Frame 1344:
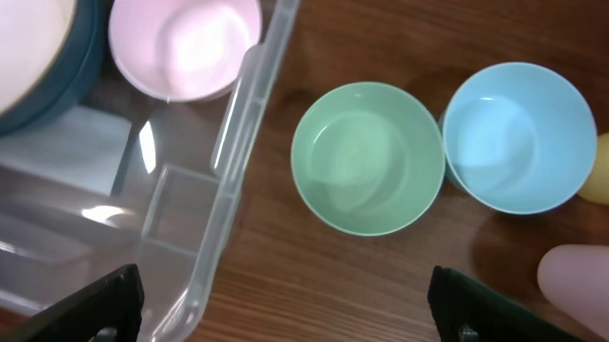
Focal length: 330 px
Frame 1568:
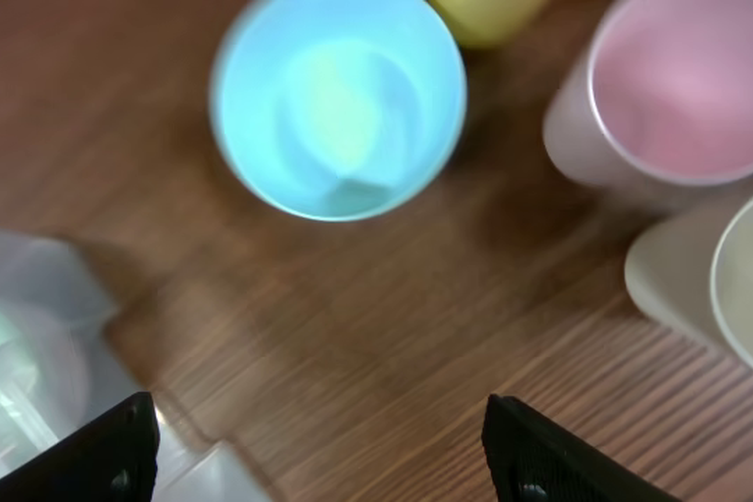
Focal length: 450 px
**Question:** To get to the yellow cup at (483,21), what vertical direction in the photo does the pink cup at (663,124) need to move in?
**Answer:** Up

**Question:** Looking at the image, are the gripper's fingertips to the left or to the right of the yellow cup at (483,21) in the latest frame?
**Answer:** Left

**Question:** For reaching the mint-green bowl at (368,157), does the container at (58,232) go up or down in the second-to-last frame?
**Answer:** Up

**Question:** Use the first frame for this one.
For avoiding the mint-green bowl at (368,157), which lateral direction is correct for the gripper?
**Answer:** Left

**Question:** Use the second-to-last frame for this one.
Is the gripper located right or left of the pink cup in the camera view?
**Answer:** Left

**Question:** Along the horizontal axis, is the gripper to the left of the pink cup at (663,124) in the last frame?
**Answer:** Yes

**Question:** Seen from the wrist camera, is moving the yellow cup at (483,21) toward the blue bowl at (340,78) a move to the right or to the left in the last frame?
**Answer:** Left

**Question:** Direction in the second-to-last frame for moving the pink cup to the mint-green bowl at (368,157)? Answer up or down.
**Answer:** Up

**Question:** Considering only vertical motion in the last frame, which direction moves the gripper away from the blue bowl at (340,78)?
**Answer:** Down

